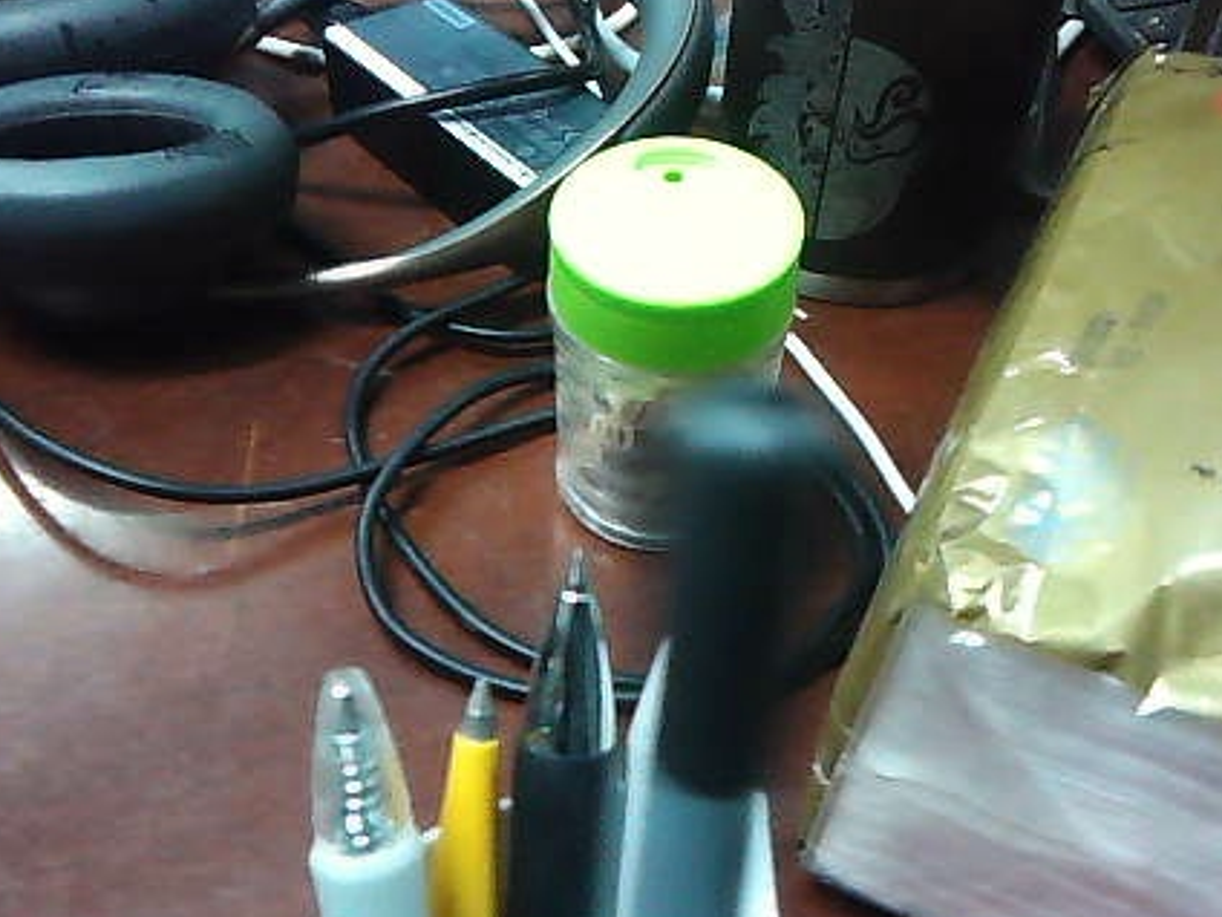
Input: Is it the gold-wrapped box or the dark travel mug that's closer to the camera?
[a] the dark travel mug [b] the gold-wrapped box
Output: b
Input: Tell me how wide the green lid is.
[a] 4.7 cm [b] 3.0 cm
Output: a
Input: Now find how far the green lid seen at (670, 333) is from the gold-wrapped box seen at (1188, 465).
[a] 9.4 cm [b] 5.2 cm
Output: a
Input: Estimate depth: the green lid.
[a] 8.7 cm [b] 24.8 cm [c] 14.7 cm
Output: b
